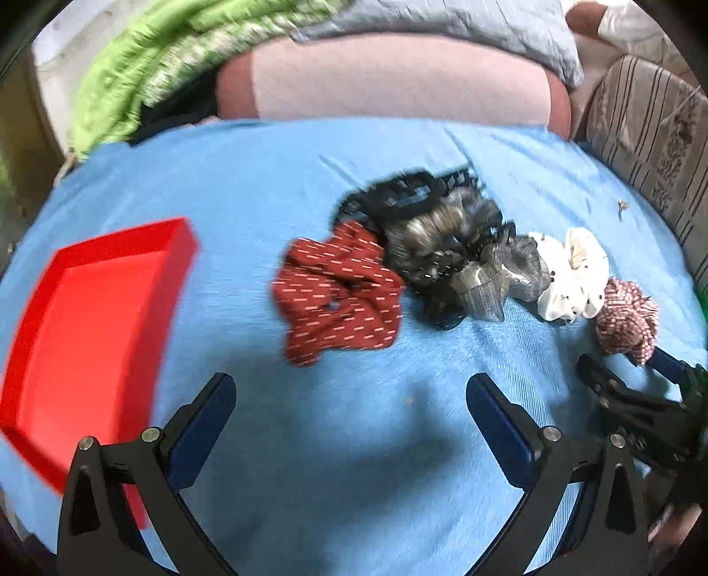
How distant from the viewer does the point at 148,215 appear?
247 mm

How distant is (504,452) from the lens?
0.070 metres

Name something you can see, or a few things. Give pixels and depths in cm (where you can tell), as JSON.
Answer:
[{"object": "dark red dotted scrunchie", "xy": [339, 297], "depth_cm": 15.4}, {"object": "blue cloth", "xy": [354, 465], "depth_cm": 11.9}, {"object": "red tray", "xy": [93, 328]}]

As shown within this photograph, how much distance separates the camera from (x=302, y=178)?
10.60 inches

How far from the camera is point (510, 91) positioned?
36.3cm

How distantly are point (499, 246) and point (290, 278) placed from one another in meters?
0.121

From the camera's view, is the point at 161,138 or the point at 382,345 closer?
the point at 382,345

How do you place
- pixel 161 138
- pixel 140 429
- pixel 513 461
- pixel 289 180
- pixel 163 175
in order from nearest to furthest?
pixel 513 461, pixel 140 429, pixel 289 180, pixel 163 175, pixel 161 138

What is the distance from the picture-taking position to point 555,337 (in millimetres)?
155

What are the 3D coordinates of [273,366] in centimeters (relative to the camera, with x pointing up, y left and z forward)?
(-4.1, 4.6, 15.2)

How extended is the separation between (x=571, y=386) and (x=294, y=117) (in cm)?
55.5

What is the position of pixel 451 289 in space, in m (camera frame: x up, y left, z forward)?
(0.004, -0.052, 0.137)

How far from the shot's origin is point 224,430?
5.00 inches

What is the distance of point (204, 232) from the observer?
0.737ft

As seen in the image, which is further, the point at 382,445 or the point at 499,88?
the point at 499,88

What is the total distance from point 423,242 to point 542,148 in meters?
0.427

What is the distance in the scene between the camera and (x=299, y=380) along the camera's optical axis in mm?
147

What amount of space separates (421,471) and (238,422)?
0.334 feet
